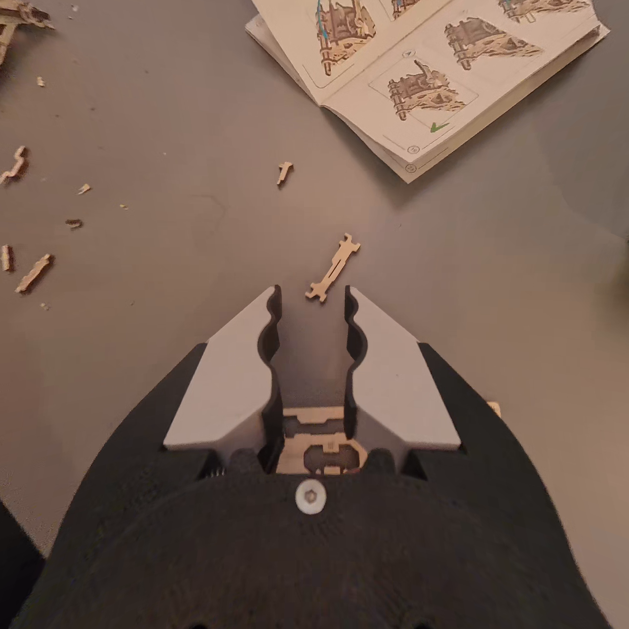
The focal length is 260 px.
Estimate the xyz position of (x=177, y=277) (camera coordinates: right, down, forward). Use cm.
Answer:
(-9.0, -2.5, 17.4)

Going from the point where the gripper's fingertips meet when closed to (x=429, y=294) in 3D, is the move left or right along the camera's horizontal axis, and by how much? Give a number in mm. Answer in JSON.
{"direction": "right", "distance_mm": 68}

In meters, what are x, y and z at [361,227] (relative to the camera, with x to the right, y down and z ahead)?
(0.030, -0.055, 0.167)

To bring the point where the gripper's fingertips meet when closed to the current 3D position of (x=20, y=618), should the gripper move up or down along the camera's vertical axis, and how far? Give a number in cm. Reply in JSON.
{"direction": "down", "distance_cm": 6.0}

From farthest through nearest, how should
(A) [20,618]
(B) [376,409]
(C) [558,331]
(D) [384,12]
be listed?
(D) [384,12]
(C) [558,331]
(B) [376,409]
(A) [20,618]

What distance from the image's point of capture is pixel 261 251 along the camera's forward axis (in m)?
0.17

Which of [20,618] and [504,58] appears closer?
[20,618]

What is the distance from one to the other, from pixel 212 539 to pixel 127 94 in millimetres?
281

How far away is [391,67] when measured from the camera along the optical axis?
16.8cm

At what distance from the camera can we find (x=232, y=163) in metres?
0.18

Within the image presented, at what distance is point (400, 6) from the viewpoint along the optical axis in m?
0.17

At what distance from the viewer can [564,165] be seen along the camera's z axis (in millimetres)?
159

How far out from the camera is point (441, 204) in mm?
163

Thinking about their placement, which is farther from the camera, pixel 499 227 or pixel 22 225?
pixel 22 225

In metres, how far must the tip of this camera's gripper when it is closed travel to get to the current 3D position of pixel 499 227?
0.12

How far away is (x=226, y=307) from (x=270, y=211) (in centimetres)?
7.0

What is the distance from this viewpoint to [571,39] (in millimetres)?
149

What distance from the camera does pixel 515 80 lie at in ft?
0.48

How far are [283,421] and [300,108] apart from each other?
20.6cm

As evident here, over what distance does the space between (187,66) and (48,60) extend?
4.65 inches

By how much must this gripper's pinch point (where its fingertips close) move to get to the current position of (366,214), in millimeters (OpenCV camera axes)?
(33, -49, 15)

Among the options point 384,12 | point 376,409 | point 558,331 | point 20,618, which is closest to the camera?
point 20,618

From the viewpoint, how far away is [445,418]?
0.224 ft

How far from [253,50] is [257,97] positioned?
0.04m

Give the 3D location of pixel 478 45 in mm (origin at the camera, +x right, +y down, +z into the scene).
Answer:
(99, -163, 160)

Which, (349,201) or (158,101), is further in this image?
(158,101)

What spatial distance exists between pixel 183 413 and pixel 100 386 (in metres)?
0.14
